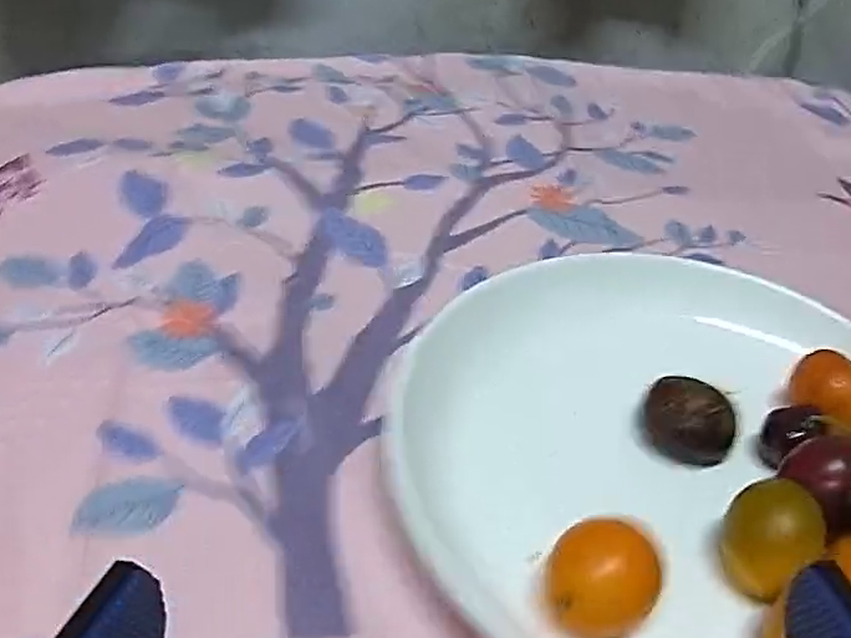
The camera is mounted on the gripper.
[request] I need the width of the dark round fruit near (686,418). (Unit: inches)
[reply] roughly 1.6 in
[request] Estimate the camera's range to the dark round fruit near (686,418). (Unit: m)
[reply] Roughly 0.297 m from the viewpoint.
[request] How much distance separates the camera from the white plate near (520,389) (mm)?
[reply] Looks like 320 mm.
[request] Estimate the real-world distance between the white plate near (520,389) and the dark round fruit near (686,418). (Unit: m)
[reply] That's roughly 0.070 m.
